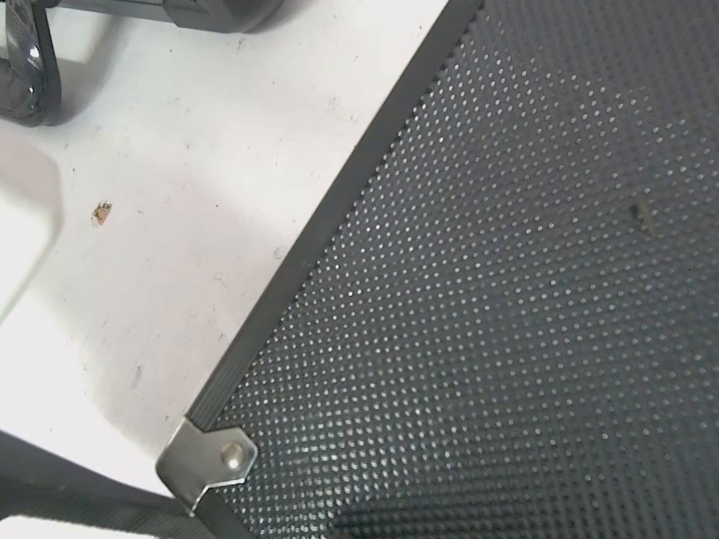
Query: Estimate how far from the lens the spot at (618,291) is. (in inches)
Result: roughly 3.9 inches
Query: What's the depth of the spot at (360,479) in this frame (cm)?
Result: roughly 9.9 centimeters
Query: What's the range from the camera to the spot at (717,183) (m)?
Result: roughly 0.100 meters
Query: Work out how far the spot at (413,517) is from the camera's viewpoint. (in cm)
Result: roughly 9.5 centimeters
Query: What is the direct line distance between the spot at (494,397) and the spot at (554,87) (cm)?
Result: roughly 6.2 centimeters
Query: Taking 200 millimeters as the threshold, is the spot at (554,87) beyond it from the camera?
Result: no
